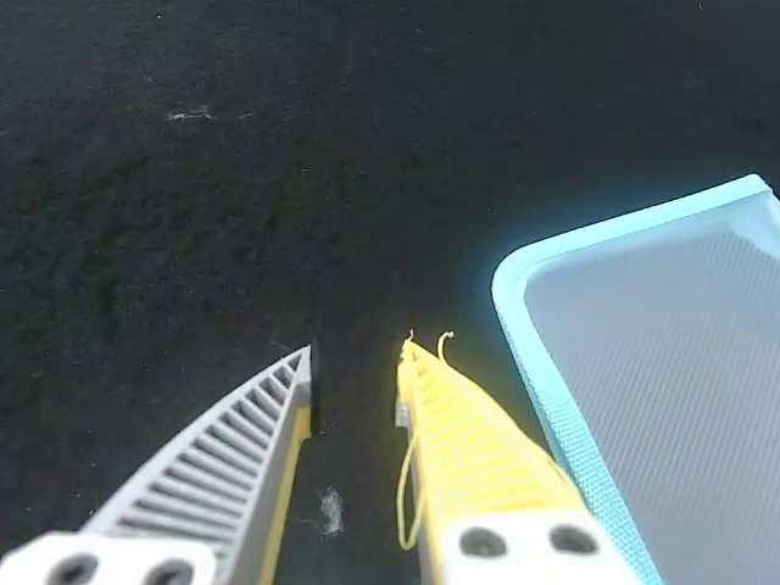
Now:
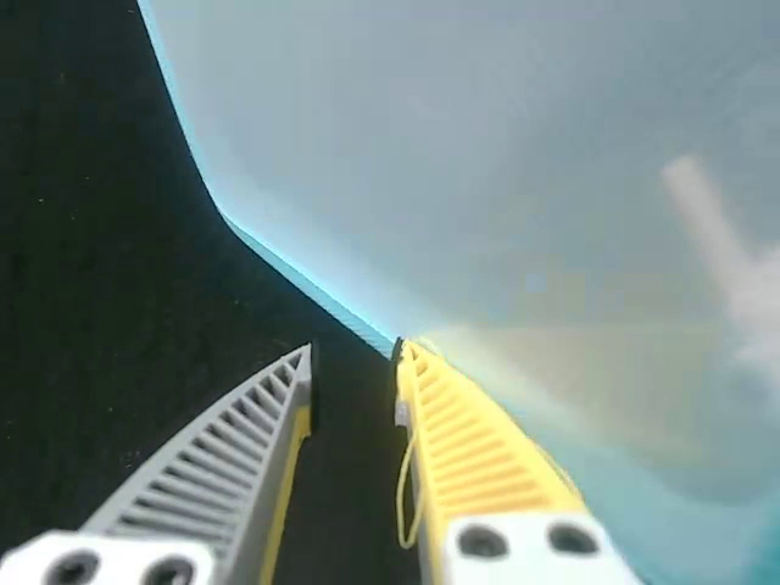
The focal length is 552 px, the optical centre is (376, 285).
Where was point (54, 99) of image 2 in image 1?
[336, 71]
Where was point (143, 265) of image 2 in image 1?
[378, 258]
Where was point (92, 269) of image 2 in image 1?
[334, 243]
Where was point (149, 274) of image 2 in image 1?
[381, 269]
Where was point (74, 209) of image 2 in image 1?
[332, 181]
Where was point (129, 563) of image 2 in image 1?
on the gripper
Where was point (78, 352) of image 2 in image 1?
[306, 313]
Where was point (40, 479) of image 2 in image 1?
hidden
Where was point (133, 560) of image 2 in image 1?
on the gripper
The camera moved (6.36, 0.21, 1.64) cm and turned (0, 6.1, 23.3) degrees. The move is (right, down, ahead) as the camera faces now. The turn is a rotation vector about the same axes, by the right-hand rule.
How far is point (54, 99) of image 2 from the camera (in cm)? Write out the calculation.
Match in image 1: (336, 71)
Lens distortion: small
With the camera's turn undone = (336, 71) rotated by (0, -6.1, -23.3) degrees = (194, 112)
Shift in x = 194 - 54 = 140 px
Pixels from centre = 194 - 376 = -182 px
Depth = (focal length * move right - pixels from centre * move ahead) / shift = (552 * 6.36 - (-182) * 1.64) / 140 = (3510.72 - (-298.48)) / 140 = 3809.2 / 140 = 27.2 cm
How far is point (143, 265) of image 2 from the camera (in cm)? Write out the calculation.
Match in image 1: (378, 258)
Lens distortion: small
With the camera's turn undone = (378, 258) rotated by (0, -6.1, -23.3) degrees = (310, 271)
Shift in x = 310 - 143 = 167 px
Pixels from centre = 310 - 376 = -66 px
Depth = (focal length * move right - pixels from centre * move ahead) / shift = (552 * 6.36 - (-66) * 1.64) / 167 = (3510.72 - (-108.24)) / 167 = 3618.96 / 167 = 21.7 cm
